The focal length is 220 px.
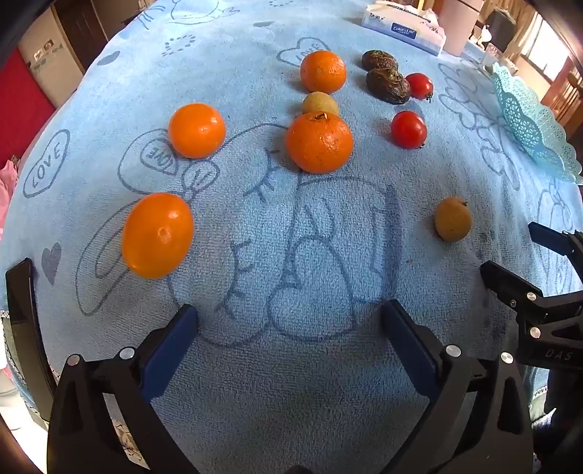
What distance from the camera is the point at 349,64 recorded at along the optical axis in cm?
17.2

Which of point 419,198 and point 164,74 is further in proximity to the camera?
point 164,74

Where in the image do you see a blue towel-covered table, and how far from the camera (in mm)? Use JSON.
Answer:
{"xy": [291, 364], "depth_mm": 96}

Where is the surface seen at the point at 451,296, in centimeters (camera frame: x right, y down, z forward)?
(9.5, 3.3, 10.4)

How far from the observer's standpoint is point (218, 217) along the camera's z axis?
12.0 cm

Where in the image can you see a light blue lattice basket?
(528,120)

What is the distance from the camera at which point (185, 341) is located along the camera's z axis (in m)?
0.087

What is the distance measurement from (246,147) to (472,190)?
0.172 m

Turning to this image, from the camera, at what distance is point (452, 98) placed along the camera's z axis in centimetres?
16.2

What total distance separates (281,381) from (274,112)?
17.1 centimetres

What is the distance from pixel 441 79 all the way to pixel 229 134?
0.855ft

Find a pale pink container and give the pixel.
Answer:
[459, 26]

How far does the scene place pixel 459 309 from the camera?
10.1 centimetres

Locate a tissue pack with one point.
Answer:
[405, 27]

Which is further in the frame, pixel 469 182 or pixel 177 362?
pixel 469 182

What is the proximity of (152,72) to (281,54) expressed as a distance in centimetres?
15.4

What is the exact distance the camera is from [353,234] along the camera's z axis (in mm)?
116

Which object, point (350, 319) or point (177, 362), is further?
point (350, 319)

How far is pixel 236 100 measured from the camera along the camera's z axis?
15.3 centimetres

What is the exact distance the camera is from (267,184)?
127 millimetres

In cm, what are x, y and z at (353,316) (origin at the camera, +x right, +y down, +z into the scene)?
(3.1, 3.7, 10.3)
